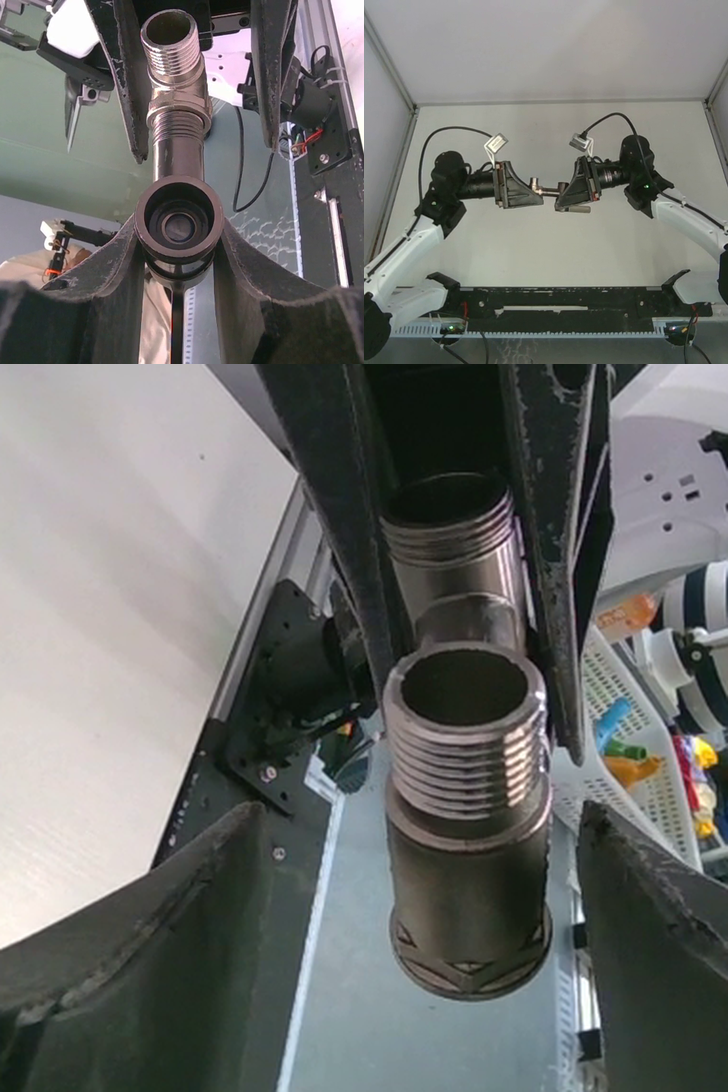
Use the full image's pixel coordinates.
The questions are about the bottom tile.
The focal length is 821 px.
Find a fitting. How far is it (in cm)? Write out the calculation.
Pixel: (466, 812)
Edge pixels: (388, 824), (548, 817)
Apparent size = sqrt((548 - 388)^2 + (824 - 817)^2) = 160 px
True size ≈ 2.1 cm
Depth = focal length * true size / apparent size = 821 * 2.1 / 160 = 10.8 cm
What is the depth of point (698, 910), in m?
0.09
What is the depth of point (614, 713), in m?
0.96
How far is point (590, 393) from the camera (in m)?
0.16
